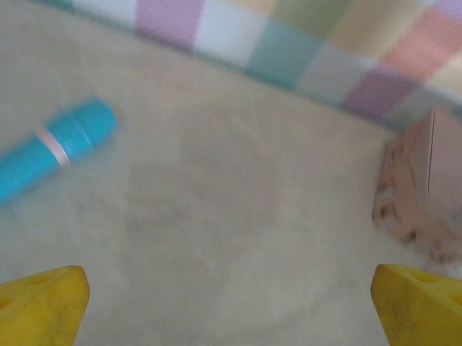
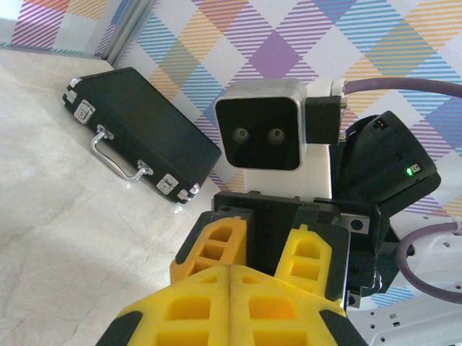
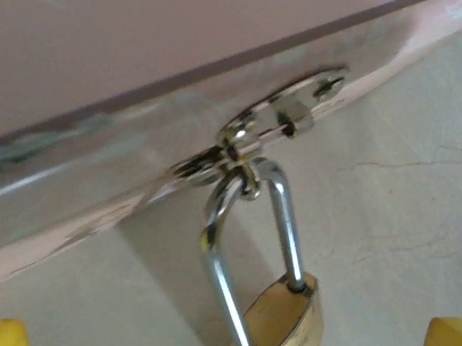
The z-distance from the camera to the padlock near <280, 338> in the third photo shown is 0.114 meters.
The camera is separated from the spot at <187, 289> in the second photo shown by 0.073 meters.
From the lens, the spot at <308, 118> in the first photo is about 0.433 meters away.
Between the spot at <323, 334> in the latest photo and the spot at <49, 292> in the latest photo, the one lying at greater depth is the spot at <323, 334> in the latest photo.
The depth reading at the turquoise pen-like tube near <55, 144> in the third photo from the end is 0.252 meters.
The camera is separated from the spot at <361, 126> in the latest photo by 0.169 meters.
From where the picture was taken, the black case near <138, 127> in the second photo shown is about 0.522 meters away.
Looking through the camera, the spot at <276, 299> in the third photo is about 0.124 meters away.
